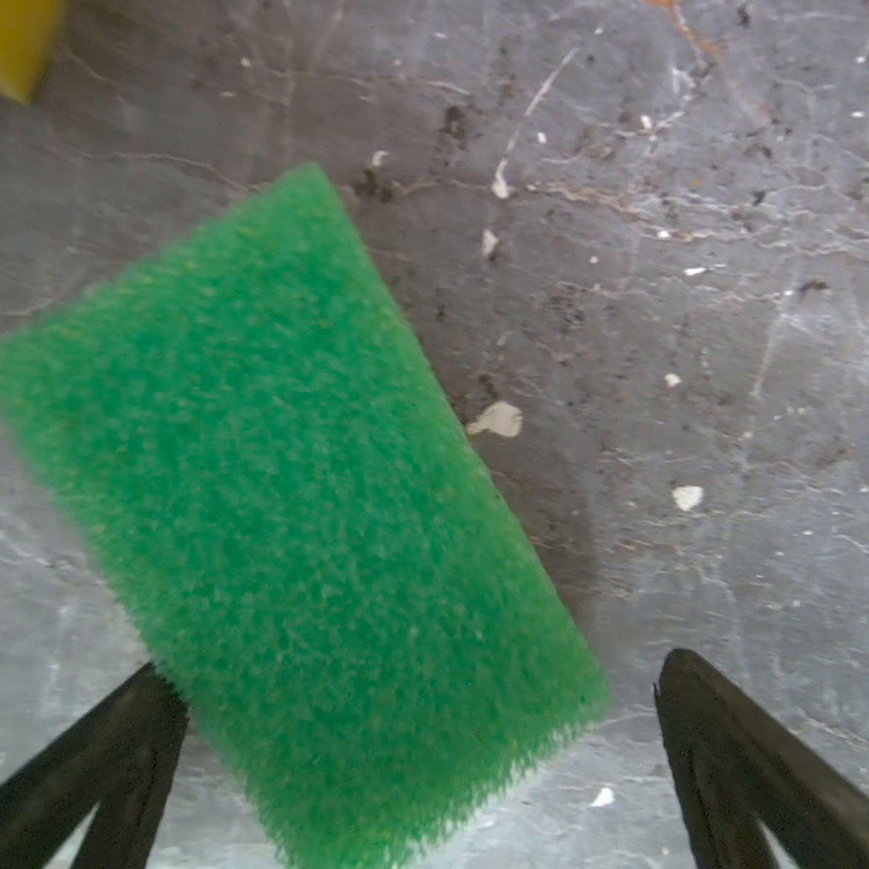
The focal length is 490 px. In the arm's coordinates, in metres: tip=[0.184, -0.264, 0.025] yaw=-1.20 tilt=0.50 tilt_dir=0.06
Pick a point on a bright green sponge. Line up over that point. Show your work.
Bright green sponge: at (285, 511)
Where the gripper would land: (418, 692)
Error right in the picture ≈ -0.025 m
Error up in the picture ≈ 0.034 m
Picture right, in the arm's axes = (cos(yaw), sin(yaw)) = (cos(-1.20), sin(-1.20)) = (0.362, -0.932)
Picture up, in the arm's axes = (-sin(yaw), cos(yaw)) = (0.932, 0.362)
Move = error right × picture right + error up × picture up = -0.025 × (0.362, -0.932) + 0.034 × (0.932, 0.362) = (0.023, 0.036) m
Target = tip + move = (0.184, -0.264) + (0.023, 0.036) = (0.207, -0.228) m
Distance to move = √(0.023² + 0.036²) = 0.043 m
Lined up to begin with (within 0.02 m)? 0.043 ≥ 0.02, so no
